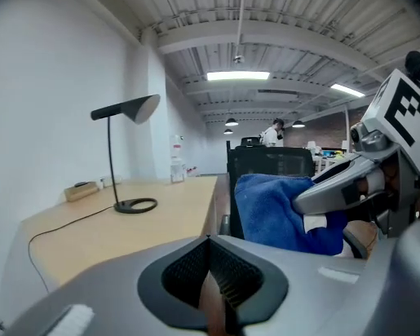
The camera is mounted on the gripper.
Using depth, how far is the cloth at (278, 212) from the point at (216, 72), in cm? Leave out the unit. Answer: 259
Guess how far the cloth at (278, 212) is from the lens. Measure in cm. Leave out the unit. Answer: 14
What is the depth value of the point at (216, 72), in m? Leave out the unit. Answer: 1.98
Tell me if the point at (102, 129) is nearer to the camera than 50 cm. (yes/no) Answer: No
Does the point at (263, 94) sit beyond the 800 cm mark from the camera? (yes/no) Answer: No
